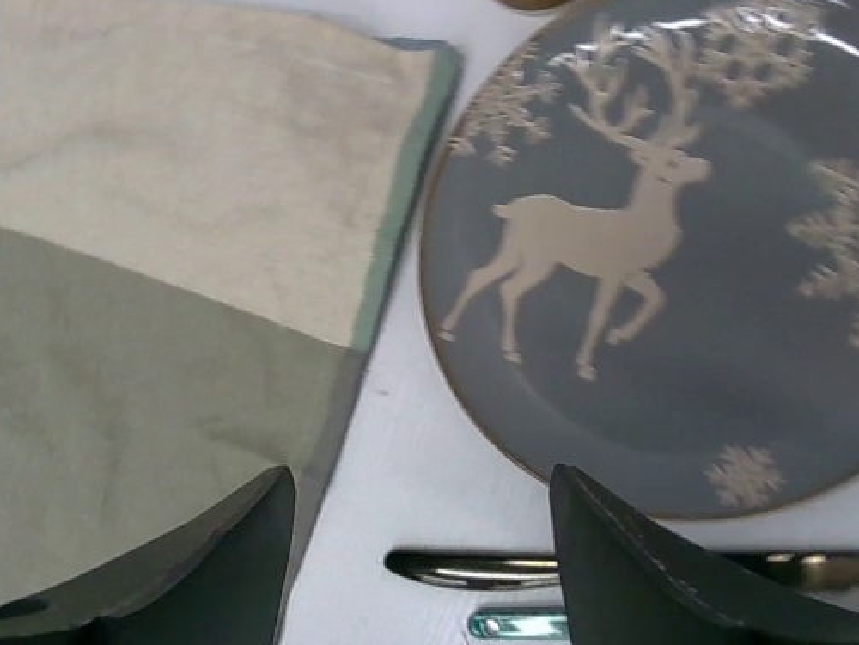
Input: gripper to the grey plate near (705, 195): go left or go right?
1: left 2: right
Output: 2
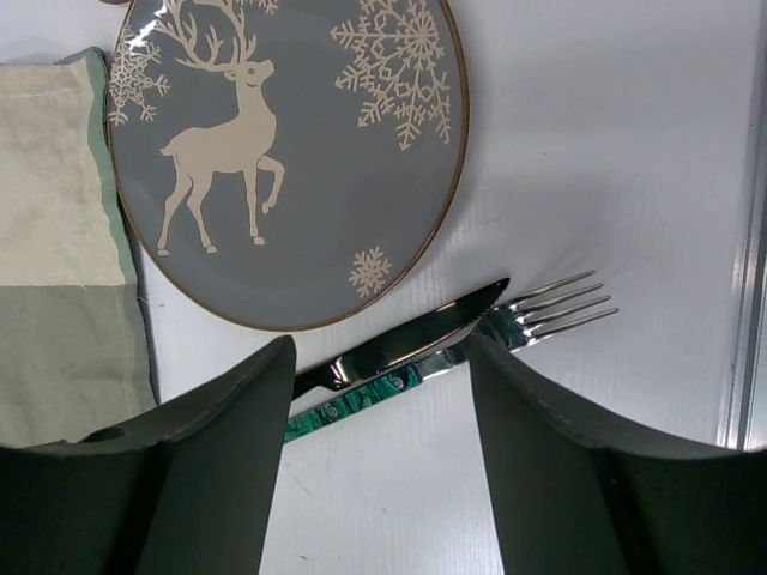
Input: gripper to the grey plate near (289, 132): go left or go right?
1: right 2: left
Output: 2
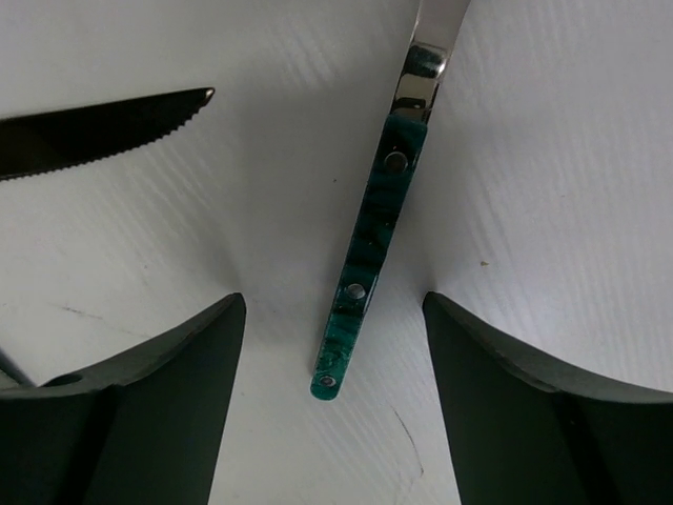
Input: gripper to the knife near (440, 16): go left or go right?
1: left 2: right
Output: 2
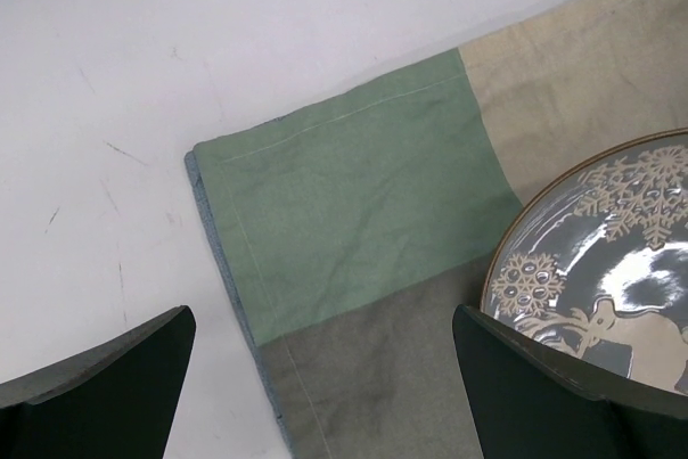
Input: gripper to the grey plate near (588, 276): go left or go right?
1: right 2: left
Output: 1
